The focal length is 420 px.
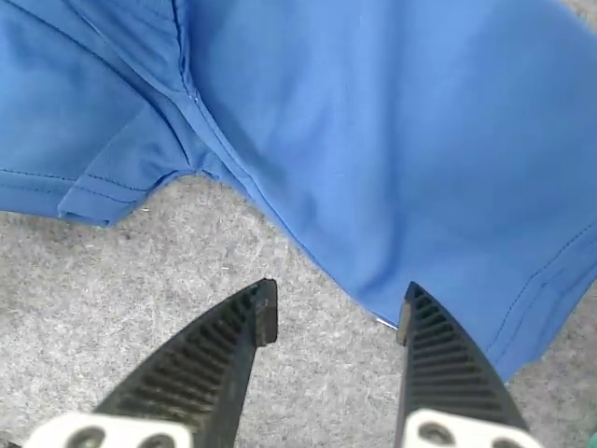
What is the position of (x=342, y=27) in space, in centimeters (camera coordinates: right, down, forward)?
(1.5, -8.3, 17.9)

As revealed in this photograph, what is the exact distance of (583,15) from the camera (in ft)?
0.589

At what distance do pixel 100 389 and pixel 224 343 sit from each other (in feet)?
0.556

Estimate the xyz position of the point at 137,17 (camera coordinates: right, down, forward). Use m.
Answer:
(-0.071, -0.087, 0.177)

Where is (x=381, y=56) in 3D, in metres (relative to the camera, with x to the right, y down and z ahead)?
(0.032, -0.072, 0.182)

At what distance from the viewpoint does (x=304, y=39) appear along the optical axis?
0.589 ft

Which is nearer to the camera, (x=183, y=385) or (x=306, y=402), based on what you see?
(x=183, y=385)

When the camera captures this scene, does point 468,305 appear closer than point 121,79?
No

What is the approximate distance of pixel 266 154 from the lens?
0.629 ft

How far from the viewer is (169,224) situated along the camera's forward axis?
20.2 cm

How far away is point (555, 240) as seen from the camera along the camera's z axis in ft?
0.683

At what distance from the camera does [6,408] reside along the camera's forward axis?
0.758 feet

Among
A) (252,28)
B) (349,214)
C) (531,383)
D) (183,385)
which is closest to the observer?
(183,385)

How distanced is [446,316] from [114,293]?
16.7 centimetres

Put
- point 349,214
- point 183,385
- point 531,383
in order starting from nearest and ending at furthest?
point 183,385
point 349,214
point 531,383

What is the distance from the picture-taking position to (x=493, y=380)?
0.089 metres

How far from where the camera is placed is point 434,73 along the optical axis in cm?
18.5

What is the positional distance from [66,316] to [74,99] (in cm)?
10.8

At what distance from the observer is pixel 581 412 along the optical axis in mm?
238

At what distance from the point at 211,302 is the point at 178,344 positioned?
0.394 ft

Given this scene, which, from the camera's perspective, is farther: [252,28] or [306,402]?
[306,402]

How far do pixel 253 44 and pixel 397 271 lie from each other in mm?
125

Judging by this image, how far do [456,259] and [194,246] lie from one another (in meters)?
0.130
